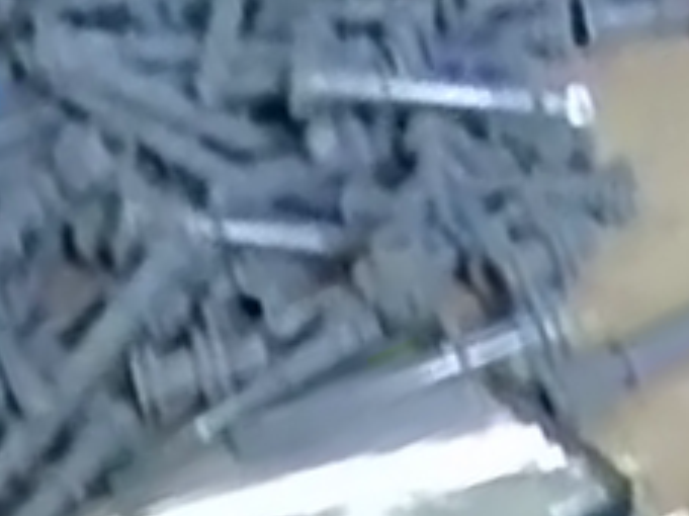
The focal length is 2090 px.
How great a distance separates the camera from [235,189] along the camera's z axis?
2.172ft

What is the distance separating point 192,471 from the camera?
58.3 cm

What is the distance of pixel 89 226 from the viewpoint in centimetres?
65.6

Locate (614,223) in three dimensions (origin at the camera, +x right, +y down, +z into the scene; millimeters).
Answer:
(84, -11, 647)

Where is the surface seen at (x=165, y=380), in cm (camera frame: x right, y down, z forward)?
(-5.0, 3.4, 59.7)

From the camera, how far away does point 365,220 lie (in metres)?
0.64

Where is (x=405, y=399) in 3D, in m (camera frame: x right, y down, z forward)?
(0.017, 0.040, 0.591)

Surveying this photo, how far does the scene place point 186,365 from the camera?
1.964ft

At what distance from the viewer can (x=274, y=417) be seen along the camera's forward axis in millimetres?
589

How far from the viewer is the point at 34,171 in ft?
2.15

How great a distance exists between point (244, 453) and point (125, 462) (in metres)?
0.03

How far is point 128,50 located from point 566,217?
151 millimetres

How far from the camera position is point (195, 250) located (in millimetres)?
610

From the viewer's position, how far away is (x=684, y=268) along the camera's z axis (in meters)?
0.64
